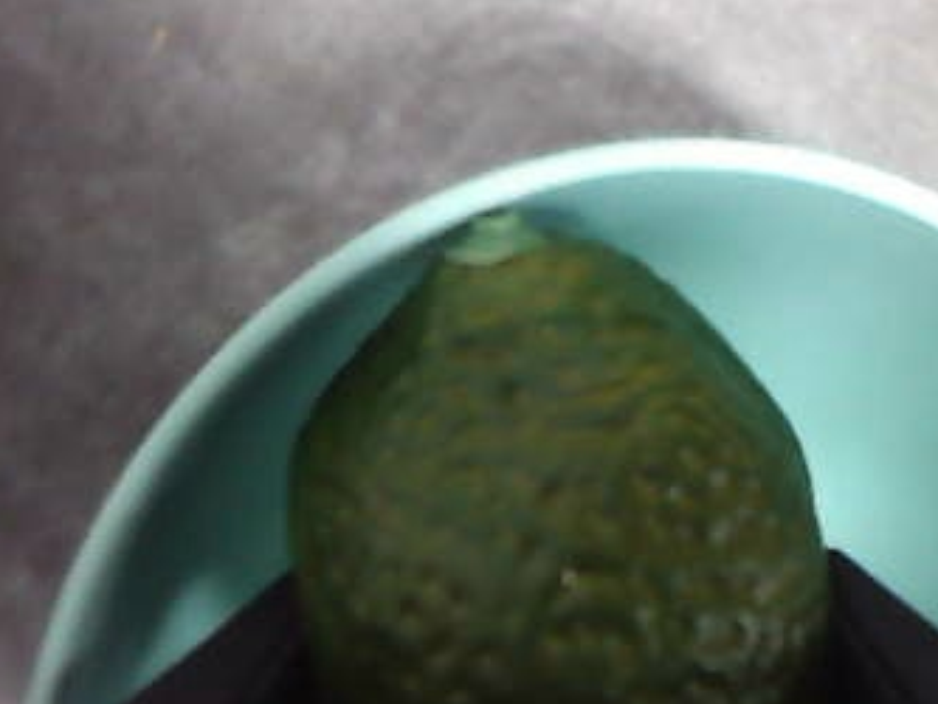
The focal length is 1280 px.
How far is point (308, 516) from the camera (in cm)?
11.1
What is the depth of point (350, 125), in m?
0.17
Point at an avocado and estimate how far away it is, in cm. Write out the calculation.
Position in the image: (553, 536)
Edges: (305, 616), (828, 572)
Span in the image = √((828 - 305)² + (616 - 572)²) = 525 px
True span ≈ 4.4 cm
Distance = focal length · true span / span in the image = 1280 · 4.4 / 525 = 10.7 cm
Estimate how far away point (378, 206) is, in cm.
17.2
